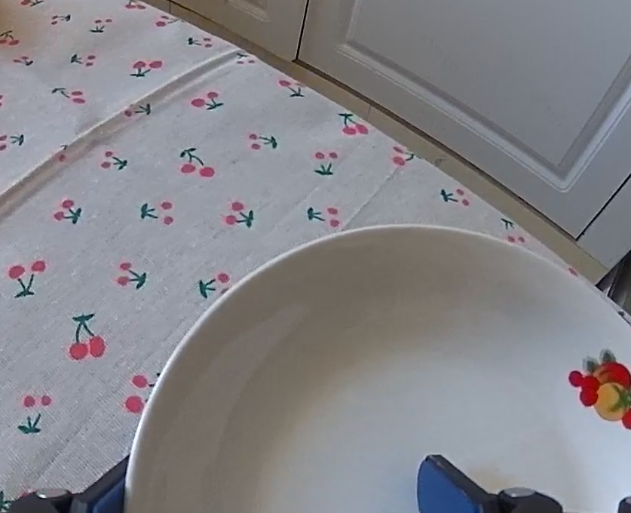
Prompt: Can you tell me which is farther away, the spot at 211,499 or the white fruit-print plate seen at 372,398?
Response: The white fruit-print plate seen at 372,398

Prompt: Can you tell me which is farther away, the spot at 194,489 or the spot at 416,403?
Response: The spot at 416,403

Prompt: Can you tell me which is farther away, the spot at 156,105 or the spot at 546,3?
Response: The spot at 546,3

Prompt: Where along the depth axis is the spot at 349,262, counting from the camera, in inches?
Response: 6.5 inches

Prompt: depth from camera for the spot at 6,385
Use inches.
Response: 6.2 inches

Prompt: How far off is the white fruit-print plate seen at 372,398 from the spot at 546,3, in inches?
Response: 27.0 inches

